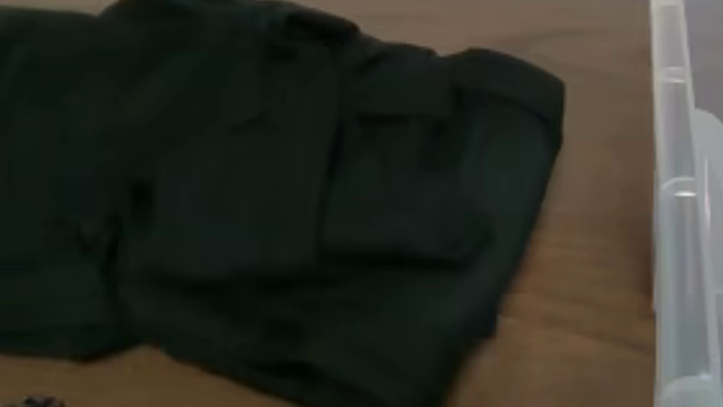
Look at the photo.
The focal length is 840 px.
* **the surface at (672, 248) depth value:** 0.161m.
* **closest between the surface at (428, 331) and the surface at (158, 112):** The surface at (428, 331).
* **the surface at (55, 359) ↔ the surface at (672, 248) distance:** 0.244m.
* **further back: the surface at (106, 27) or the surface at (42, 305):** The surface at (106, 27).
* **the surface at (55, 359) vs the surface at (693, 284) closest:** The surface at (693, 284).
